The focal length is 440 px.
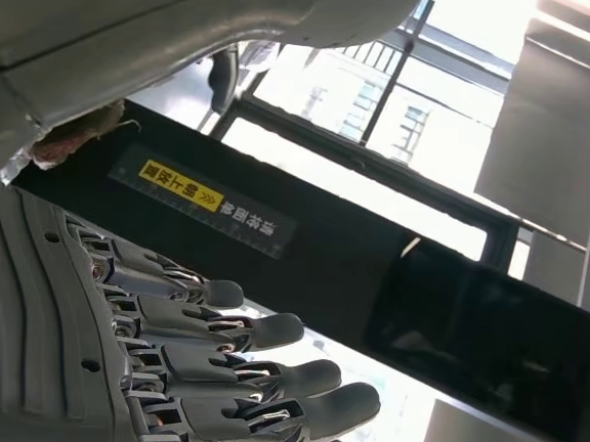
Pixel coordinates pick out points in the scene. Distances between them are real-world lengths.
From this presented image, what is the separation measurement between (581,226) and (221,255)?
2634mm

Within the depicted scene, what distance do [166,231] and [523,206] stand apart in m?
2.539

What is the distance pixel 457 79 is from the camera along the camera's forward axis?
121.86 inches

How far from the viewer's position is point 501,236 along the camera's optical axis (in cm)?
263.2

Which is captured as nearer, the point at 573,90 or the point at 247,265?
the point at 247,265

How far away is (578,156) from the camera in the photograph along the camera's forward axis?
2.658 metres

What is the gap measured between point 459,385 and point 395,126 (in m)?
2.712

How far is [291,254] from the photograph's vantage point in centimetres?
43.2

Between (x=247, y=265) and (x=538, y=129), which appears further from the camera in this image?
(x=538, y=129)

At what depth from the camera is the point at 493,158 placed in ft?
8.713

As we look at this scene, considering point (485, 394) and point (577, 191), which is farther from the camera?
point (577, 191)

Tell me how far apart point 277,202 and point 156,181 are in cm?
12.4

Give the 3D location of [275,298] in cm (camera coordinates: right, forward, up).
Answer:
(-1.9, 41.6, -7.3)

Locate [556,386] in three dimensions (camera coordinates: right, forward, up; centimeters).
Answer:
(23.6, 39.7, -14.9)

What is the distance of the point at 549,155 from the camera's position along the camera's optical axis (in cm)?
266.0

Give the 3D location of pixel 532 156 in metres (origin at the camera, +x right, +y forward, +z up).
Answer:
(1.411, 2.658, 0.387)

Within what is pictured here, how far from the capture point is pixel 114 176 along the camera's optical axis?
438 mm

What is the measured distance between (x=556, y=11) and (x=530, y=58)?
0.308 metres

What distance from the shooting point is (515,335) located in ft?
1.358

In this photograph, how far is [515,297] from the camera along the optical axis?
1.405ft

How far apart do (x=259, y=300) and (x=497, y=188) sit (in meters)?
2.484
